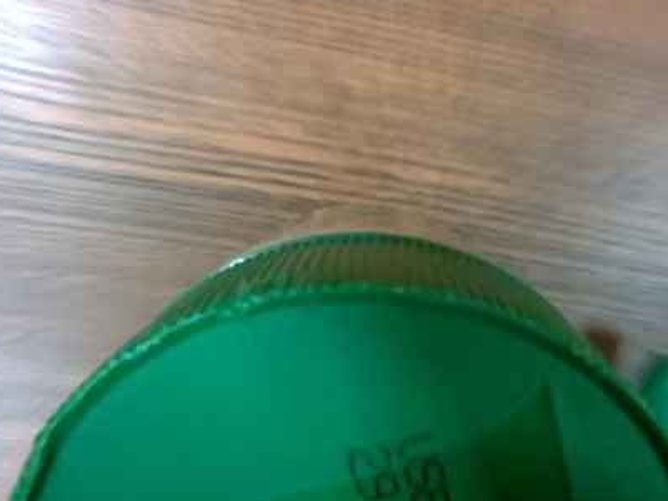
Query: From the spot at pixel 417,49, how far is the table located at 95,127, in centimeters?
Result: 8.7 cm
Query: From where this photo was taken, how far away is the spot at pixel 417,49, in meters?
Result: 0.144 m
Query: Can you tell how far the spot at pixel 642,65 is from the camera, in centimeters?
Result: 14.7 cm
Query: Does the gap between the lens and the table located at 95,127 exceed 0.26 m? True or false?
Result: false
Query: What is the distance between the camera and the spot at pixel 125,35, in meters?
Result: 0.141 m
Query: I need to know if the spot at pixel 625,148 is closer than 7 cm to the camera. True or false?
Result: false
